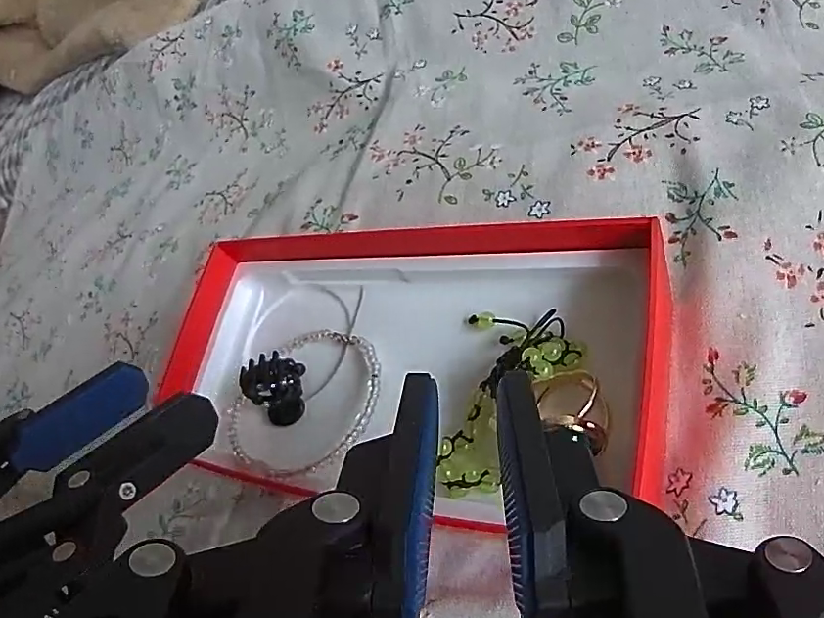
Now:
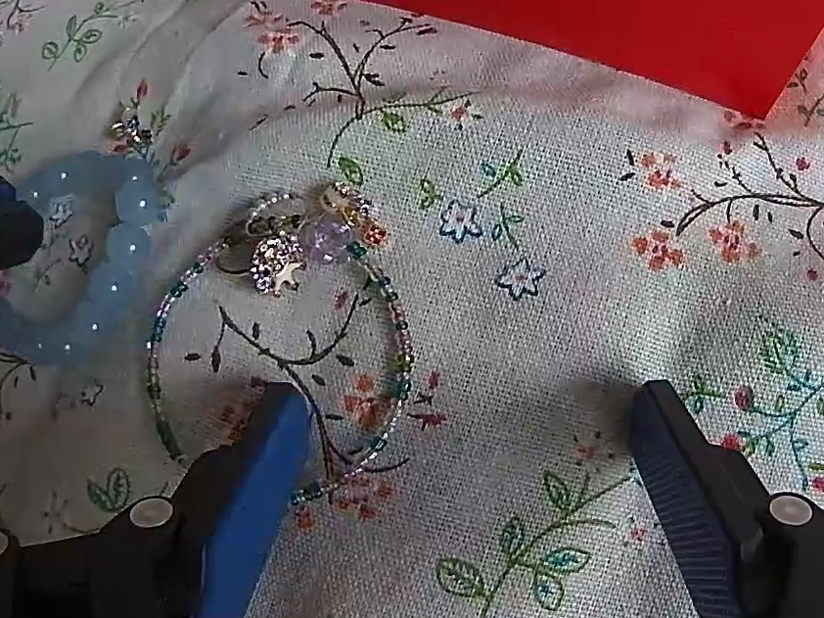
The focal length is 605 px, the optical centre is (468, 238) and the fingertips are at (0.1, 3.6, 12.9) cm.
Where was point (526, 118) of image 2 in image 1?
out of view
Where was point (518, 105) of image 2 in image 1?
[459, 608]
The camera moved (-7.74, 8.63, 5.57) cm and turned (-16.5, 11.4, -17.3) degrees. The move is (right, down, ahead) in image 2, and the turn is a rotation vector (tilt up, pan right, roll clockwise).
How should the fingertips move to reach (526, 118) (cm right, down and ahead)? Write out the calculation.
Same point in image 1: out of view, so can't triangulate
Estimated depth ≈ 13.2 cm
Right of the camera = (x - centre x) · depth / focal length = (526 - 468) · 13.2 / 605 = 1.3 cm
Down from the camera = (y - centre y) · depth / focal length = (118 - 238) · 13.2 / 605 = -2.6 cm
Offset = (right, down, depth) - fingertips = (1.3, -2.6, 13.2) - (0.1, 3.6, 12.9) = (1.2, -6.2, 0.3) cm
Between the fingers? no
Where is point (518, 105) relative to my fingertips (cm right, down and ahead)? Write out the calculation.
Same point in image 1: (459, 608)
Lens distortion: too large to triangulate
Estimated depth ≈ 13.4 cm
Right of the camera = (x - centre x) · depth / focal length = (518 - 468) · 13.4 / 605 = 1.1 cm
Down from the camera = (y - centre y) · depth / focal length = (105 - 238) · 13.4 / 605 = -2.9 cm
Offset = (right, down, depth) - fingertips = (1.1, -2.9, 13.4) - (0.1, 3.6, 12.9) = (1.0, -6.5, 0.5) cm
Between the fingers? no
